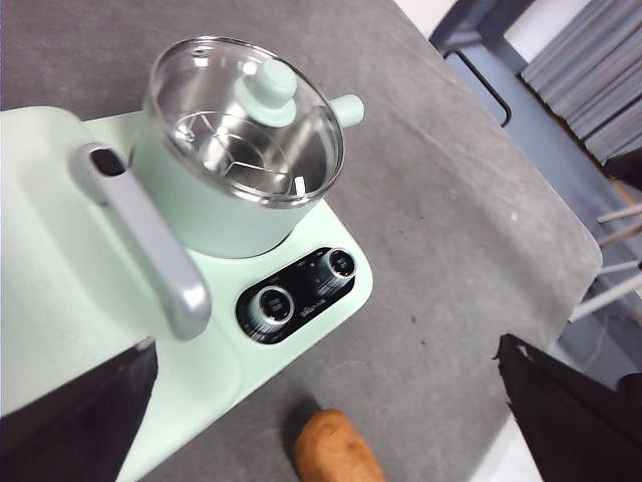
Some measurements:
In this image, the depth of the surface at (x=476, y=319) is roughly 582 millimetres.
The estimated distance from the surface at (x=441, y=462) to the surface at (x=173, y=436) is 293 millimetres.
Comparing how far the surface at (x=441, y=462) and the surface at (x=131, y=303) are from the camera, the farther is the surface at (x=441, y=462).
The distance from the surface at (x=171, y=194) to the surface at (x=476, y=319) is 416 millimetres.
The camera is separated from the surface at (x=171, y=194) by 329 millimetres.
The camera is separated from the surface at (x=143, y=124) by 328 millimetres.
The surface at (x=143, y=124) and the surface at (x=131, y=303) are 129 millimetres apart.
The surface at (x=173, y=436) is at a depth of 269 millimetres.
